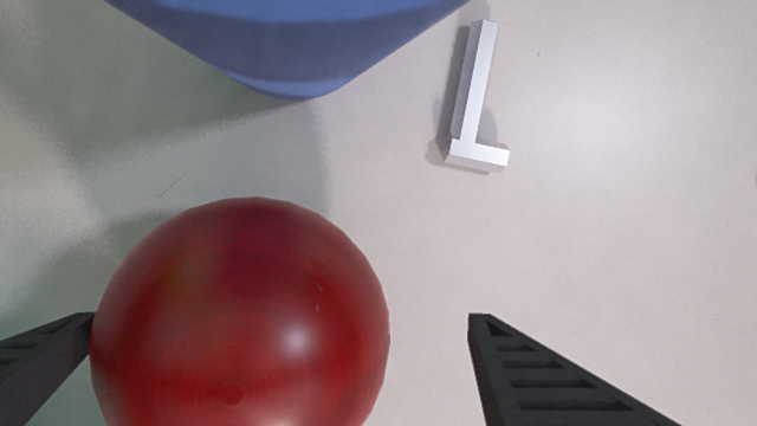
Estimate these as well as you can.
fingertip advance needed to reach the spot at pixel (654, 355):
6 centimetres.
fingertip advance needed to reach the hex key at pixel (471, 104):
5 centimetres.
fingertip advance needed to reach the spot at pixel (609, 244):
6 centimetres.
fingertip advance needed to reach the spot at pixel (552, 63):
7 centimetres.
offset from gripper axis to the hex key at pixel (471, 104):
Right: 5 centimetres, then up: 4 centimetres.
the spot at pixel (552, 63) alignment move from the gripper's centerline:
Right: 8 centimetres, then up: 6 centimetres.
